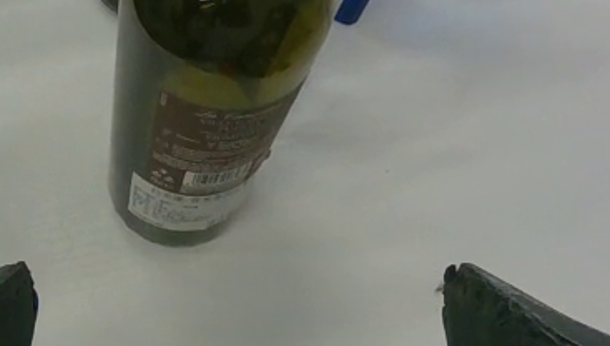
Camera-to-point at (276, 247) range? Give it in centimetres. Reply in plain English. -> Roughly 40.9 centimeters.
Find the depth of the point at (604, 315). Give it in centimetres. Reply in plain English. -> It's 45.2 centimeters away.
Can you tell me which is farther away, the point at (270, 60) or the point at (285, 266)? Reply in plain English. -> The farther one is the point at (285, 266).
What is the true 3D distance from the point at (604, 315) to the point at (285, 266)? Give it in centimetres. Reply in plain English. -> Approximately 20.2 centimeters.
